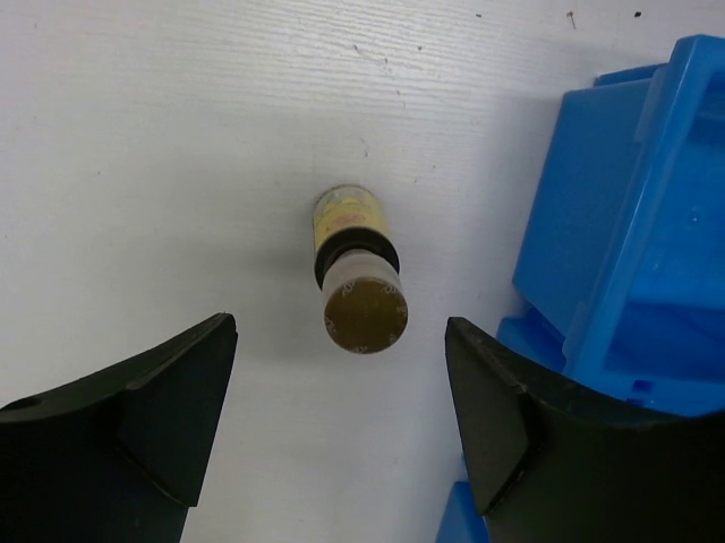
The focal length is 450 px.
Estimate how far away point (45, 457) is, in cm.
6.0
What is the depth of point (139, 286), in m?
0.296
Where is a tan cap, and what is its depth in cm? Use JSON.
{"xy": [366, 310], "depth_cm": 14.5}
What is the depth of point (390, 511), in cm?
37.6
